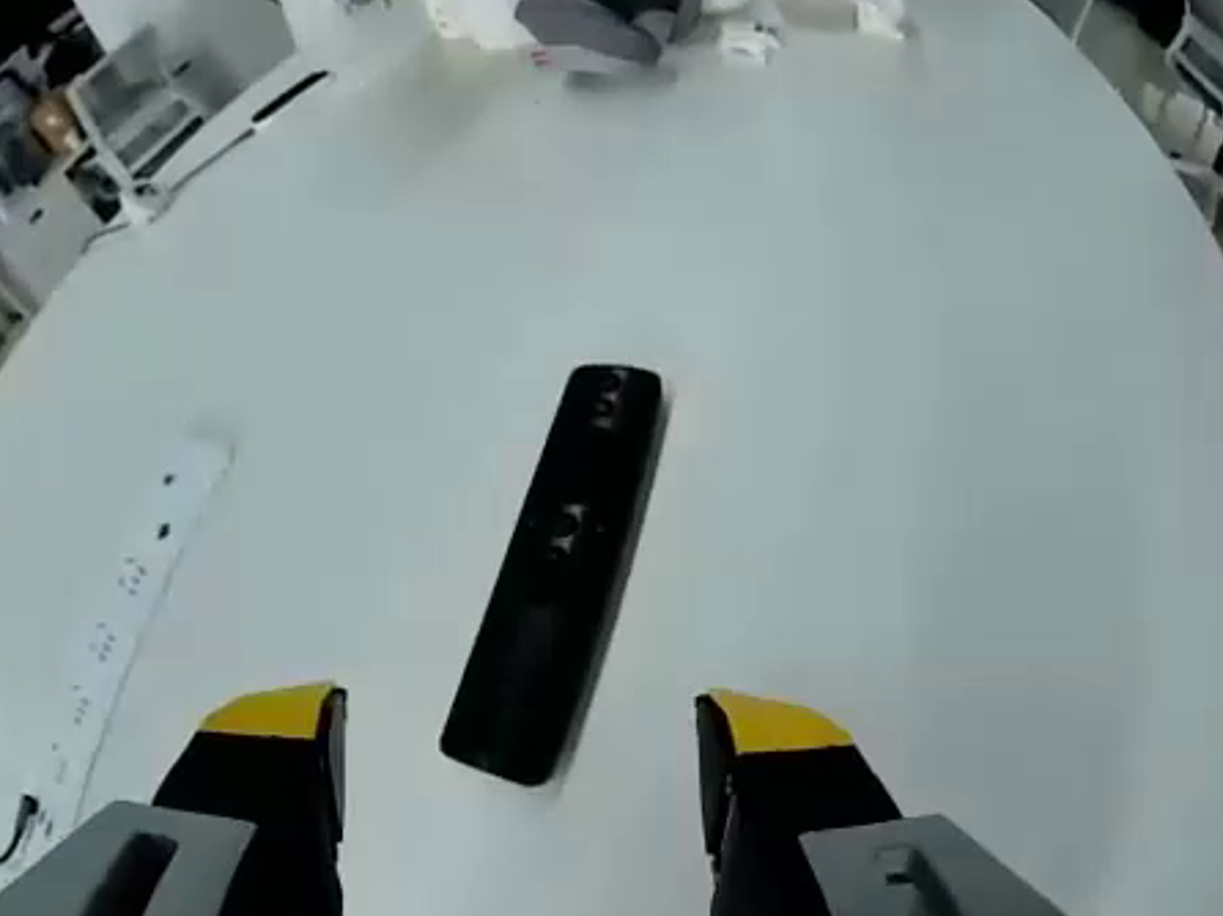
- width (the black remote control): 41mm
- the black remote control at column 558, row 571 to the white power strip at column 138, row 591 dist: 230mm
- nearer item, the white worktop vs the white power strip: the white worktop
